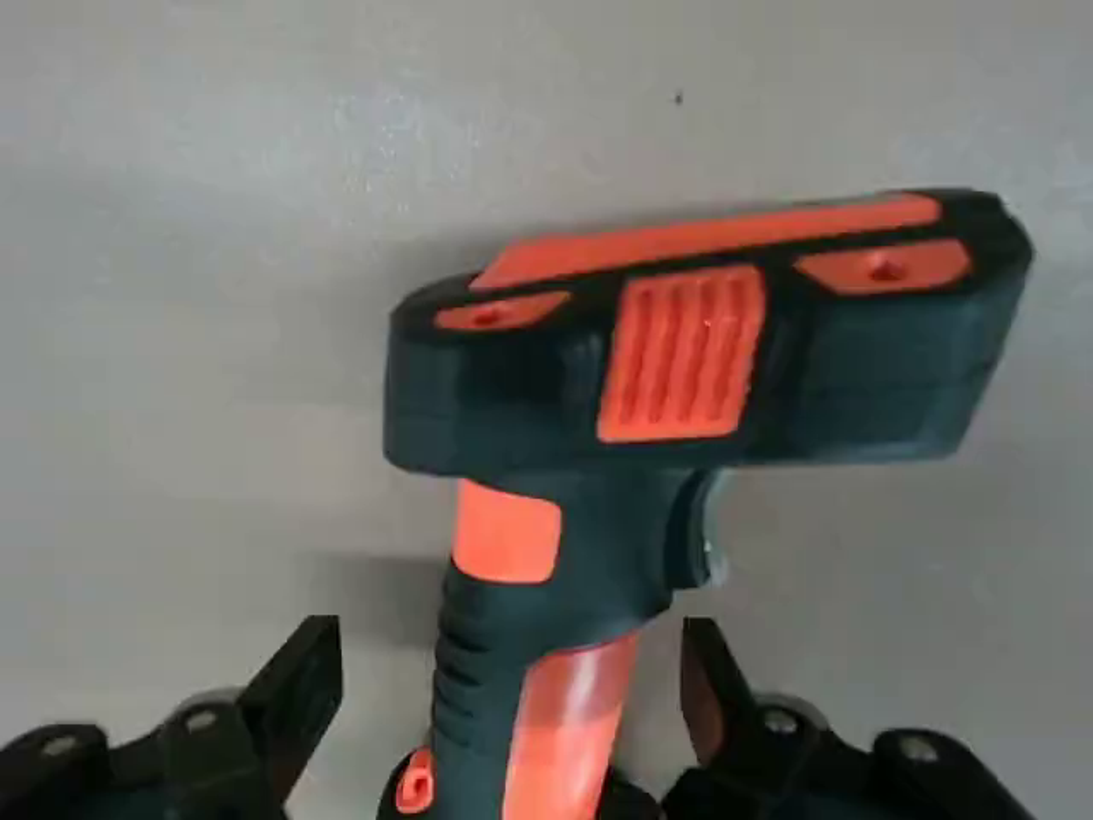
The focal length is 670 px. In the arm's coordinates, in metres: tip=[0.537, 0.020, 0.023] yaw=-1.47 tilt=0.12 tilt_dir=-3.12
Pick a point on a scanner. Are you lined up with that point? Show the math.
Scanner: pixel (683, 352)
Going straight down, the gripper lands at: (514, 634)
Gap right in the picture: about 0.029 m
Gap up in the picture: about 0.074 m
Picture right, in the arm's axes = (cos(yaw), sin(yaw)) = (cos(-1.47), sin(-1.47)) = (0.101, -0.995)
Picture up, in the arm's axes = (-sin(yaw), cos(yaw)) = (0.995, 0.101)
Move = gap right * picture right + gap up * picture up = 0.029 * (0.101, -0.995) + 0.074 * (0.995, 0.101) = (0.077, -0.021) m
Goal = tip + move = (0.537, 0.020) + (0.077, -0.021) = (0.614, -0.001) m
Distance to move = sqrt(0.077^2 + (-0.021)^2) = 0.080 m
Lined up (within 0.02 m)? 0.080 >= 0.02, so no
